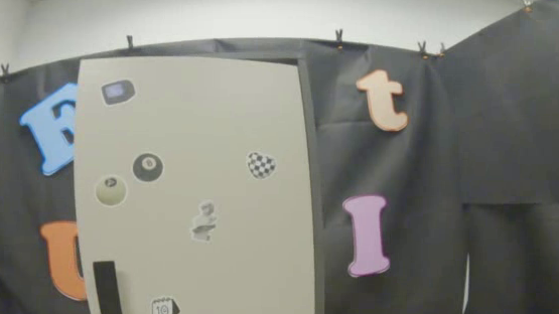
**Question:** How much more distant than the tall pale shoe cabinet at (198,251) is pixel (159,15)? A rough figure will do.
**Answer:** 82 centimetres

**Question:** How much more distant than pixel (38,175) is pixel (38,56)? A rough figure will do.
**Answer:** 22 centimetres

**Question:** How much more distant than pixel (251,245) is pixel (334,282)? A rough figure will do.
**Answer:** 55 centimetres

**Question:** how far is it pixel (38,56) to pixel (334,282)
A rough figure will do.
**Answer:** 158 centimetres

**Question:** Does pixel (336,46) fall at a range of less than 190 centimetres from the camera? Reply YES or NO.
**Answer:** YES

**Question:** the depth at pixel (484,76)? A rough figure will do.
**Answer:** 105 centimetres

